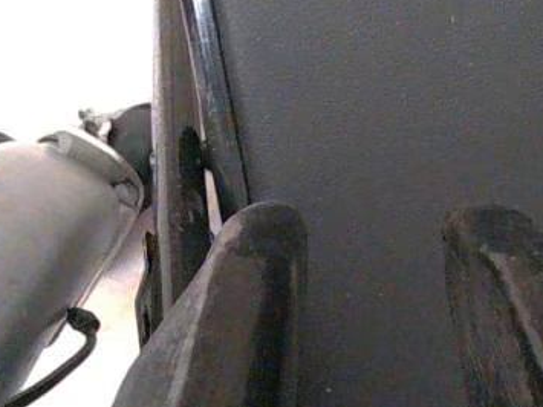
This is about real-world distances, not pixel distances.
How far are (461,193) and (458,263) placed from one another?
0.174 metres

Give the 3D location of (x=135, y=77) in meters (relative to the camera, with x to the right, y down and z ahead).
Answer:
(-0.139, -0.131, 0.658)

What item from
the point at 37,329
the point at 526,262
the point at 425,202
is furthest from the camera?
the point at 425,202

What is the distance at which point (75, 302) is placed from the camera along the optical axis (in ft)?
0.899

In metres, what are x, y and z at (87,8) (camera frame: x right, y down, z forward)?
(-0.182, -0.196, 0.638)

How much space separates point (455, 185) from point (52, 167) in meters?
0.184

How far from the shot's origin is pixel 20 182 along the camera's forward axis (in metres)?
0.264

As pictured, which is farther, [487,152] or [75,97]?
[75,97]

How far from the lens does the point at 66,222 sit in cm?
27.5

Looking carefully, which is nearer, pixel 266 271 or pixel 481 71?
pixel 266 271

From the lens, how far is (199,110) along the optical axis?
0.263 m

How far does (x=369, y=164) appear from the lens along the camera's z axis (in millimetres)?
250

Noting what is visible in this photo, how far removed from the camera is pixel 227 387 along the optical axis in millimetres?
61

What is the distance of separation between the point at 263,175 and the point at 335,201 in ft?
0.102

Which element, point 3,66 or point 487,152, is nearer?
point 487,152

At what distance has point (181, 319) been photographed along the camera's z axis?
0.069m

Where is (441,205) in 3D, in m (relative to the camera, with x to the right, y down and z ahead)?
(0.072, 0.001, 0.256)

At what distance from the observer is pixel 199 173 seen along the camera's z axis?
0.273m

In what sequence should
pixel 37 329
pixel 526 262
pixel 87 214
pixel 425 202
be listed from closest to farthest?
pixel 526 262
pixel 37 329
pixel 425 202
pixel 87 214

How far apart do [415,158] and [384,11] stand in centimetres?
6.0

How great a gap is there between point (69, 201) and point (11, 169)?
2.9 centimetres

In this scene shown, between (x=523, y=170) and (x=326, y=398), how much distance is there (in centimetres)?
13.1

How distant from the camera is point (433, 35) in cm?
23.9
